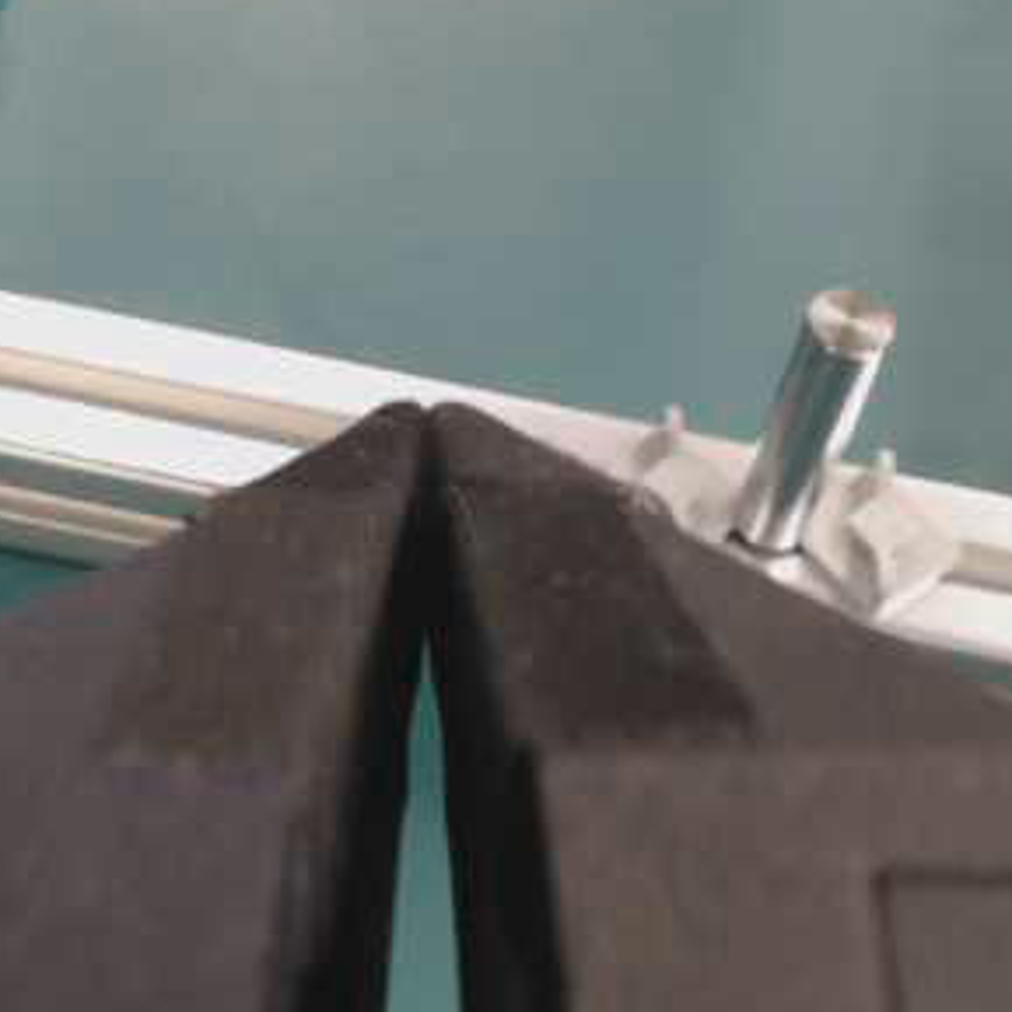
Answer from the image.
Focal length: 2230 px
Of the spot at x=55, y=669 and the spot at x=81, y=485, the spot at x=55, y=669 is higher.
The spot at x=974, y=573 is 0.7 inches above the table.
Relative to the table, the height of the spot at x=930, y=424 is 0.0 inches.
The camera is 12.3 inches above the table.
